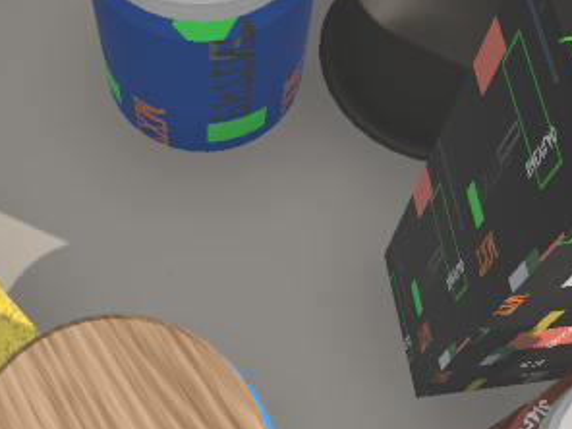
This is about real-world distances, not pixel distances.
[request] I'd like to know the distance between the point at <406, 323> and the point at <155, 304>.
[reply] 99 mm
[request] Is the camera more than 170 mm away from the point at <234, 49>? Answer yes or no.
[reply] yes
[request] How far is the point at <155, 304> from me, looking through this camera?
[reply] 398 mm
